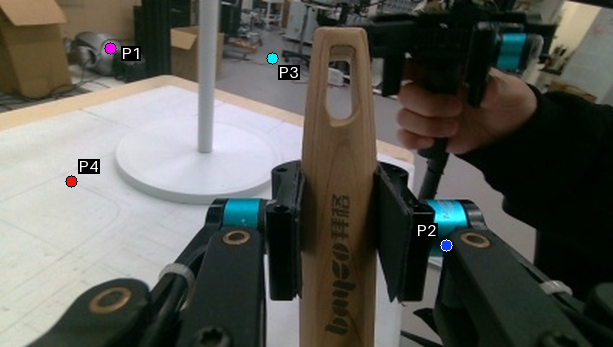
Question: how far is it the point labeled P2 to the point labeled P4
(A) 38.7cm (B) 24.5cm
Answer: (A) 38.7cm

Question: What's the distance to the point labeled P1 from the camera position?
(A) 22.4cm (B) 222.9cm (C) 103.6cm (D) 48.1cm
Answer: (B) 222.9cm

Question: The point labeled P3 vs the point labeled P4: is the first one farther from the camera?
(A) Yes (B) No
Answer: (A) Yes

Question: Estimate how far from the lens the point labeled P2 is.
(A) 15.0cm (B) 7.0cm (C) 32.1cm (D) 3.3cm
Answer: (B) 7.0cm

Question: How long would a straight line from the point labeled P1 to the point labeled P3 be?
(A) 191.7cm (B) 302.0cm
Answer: (A) 191.7cm

